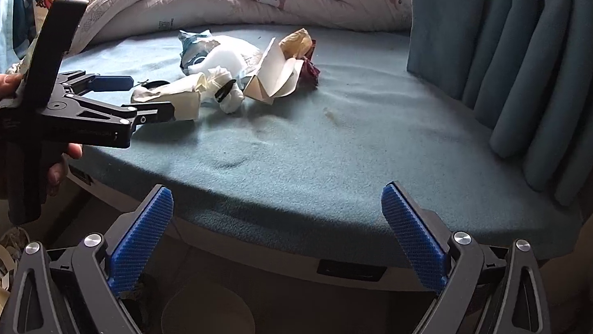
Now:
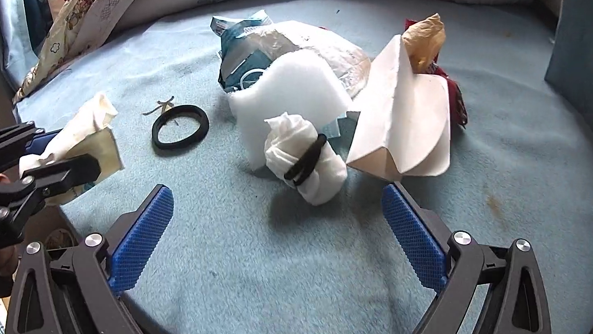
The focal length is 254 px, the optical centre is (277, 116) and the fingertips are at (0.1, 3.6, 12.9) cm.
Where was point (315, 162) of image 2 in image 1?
[229, 90]
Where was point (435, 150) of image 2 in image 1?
[286, 84]
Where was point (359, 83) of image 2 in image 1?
[255, 64]
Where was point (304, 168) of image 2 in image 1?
[224, 92]
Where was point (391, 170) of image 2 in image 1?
[264, 95]
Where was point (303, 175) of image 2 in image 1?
[223, 95]
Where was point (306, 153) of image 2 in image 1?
[226, 84]
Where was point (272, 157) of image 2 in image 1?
[210, 84]
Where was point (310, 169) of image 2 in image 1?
[227, 92]
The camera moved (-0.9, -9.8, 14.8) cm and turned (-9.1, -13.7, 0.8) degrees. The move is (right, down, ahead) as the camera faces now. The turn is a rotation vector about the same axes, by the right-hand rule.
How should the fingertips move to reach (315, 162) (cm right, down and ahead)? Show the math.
In image 1: (229, 90)
Lens distortion: small
Without the rotation = (229, 90) rotated by (9.1, 13.7, -0.8) degrees = (289, 49)
Disparity in y = 49 - 162 = -113 px
Pixels from centre = 49 - 116 = -67 px
Depth = (focal length * move down - pixels from centre * move ahead) / disparity = (254 * (-9.8) - (-67) * 14.8) / (-113) = (-2489.2 - (-991.6)) / (-113) = -1497.6 / (-113) = 13.3 cm
Right of the camera = (x - centre x) * depth / focal length = (315 - 277) * 13.3 / 254 = 2.0 cm
Down from the camera = (y - centre y) * depth / focal length = (162 - 116) * 13.3 / 254 = 2.4 cm
Offset = (right, down, depth) - fingertips = (2.0, 2.4, 13.3) - (0.1, 3.6, 12.9) = (1.9, -1.2, 0.4) cm
Between the fingers? maybe
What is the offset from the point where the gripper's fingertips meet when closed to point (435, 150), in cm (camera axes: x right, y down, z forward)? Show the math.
In image 1: (286, 84)
Lens distortion: large, but it has little effect on this depth
Without the rotation = (286, 84) rotated by (9.1, 13.7, -0.8) degrees = (349, 39)
Disparity in y = 39 - 150 = -111 px
Pixels from centre = 39 - 116 = -77 px
Depth = (focal length * move down - pixels from centre * move ahead) / disparity = (254 * (-9.8) - (-77) * 14.8) / (-111) = (-2489.2 - (-1139.6)) / (-111) = -1349.6 / (-111) = 12.2 cm
Right of the camera: about 9.0 cm
Down from the camera: about 1.9 cm
Offset = (right, down, depth) - fingertips = (9.0, 1.9, 12.2) - (0.1, 3.6, 12.9) = (8.9, -1.7, -0.7) cm
Between the fingers? no
